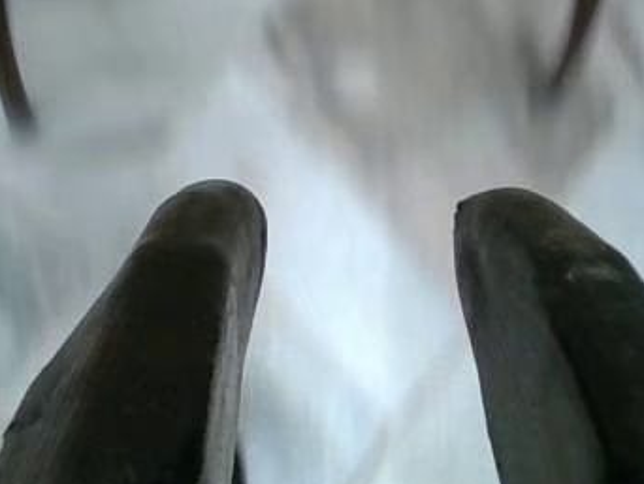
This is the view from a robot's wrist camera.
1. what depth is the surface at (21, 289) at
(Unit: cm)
Around 64.0 centimeters.
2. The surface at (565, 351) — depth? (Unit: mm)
Roughly 66 millimeters from the viewpoint.
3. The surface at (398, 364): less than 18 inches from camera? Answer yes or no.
No.
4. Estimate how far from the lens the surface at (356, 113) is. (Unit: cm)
68.1 centimeters.
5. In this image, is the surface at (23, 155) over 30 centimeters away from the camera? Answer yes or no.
Yes.
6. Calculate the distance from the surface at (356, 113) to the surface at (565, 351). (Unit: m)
Just about 0.628 meters.
